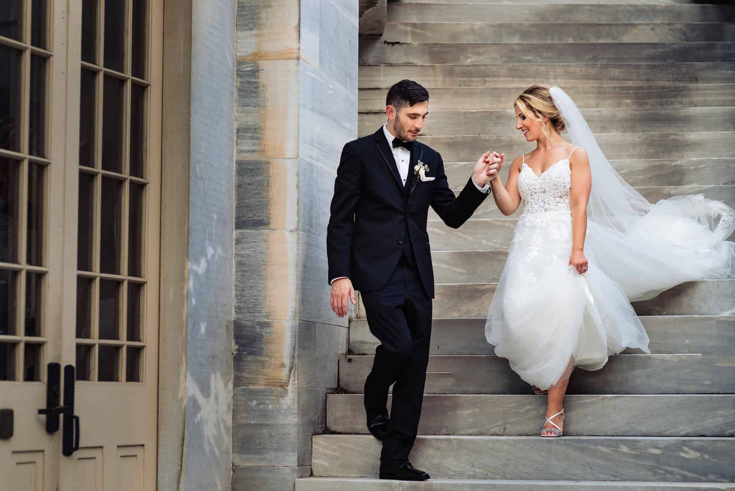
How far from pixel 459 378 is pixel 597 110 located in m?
3.80

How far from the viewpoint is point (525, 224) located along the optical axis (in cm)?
544

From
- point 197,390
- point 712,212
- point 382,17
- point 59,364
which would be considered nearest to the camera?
point 59,364

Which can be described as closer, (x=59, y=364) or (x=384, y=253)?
(x=59, y=364)

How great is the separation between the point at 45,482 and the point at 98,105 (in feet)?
5.32

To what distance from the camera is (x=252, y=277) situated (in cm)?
521

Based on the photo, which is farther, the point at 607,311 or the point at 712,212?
the point at 712,212

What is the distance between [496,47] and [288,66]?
4.68 m

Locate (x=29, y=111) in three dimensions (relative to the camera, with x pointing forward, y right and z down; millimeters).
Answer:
(3948, -1353, -536)

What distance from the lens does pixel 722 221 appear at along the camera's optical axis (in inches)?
252

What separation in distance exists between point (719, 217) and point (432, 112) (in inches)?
111

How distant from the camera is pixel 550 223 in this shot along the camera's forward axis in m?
5.35

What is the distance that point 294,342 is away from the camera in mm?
5129

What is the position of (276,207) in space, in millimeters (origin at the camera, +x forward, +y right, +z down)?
(5227, -483, -200)

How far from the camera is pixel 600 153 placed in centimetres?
576

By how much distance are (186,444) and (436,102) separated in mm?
4939

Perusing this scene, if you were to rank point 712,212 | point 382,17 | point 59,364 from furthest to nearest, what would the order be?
point 382,17 → point 712,212 → point 59,364

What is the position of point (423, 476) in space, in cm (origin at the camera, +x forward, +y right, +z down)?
(481, 27, 113)

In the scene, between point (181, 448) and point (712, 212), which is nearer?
point (181, 448)

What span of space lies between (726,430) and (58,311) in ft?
11.0

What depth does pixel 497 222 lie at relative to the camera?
6917mm

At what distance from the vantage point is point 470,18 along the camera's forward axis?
10.5 metres

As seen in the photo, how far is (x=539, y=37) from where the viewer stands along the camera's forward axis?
10.00m
